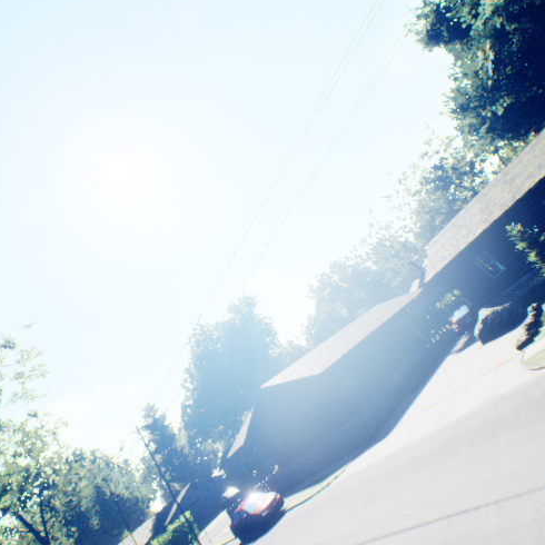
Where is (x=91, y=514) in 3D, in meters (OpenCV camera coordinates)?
(-38.44, 50.68, 75.13)

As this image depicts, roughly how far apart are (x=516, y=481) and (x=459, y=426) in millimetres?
5110

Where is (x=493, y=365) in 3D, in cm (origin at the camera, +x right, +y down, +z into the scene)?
(926, 386, 1630)

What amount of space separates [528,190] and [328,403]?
17655 mm

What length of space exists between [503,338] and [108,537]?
3603 inches

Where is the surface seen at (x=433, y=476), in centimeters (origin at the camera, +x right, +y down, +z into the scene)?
(454, 581, 1108)

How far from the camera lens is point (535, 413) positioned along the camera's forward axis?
989cm

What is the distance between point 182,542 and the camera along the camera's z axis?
4301cm

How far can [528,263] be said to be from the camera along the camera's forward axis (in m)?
22.6

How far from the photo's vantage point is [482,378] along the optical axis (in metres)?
15.7

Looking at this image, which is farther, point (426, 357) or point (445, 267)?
point (426, 357)

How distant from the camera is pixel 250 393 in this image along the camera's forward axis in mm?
80726

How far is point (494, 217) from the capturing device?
72.5 ft

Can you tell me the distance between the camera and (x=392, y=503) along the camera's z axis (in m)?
11.6

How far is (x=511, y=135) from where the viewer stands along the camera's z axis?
42.9 meters

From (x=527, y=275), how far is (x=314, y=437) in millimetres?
17721

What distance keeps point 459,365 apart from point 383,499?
36.6 feet

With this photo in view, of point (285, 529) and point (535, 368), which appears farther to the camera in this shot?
point (285, 529)

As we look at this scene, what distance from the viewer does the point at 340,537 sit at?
40.1ft

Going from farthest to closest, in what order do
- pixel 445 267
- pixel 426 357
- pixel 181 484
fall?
pixel 181 484 > pixel 426 357 > pixel 445 267

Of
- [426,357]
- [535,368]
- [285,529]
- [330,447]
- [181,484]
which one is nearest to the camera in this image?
[535,368]

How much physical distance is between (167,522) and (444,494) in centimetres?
5507
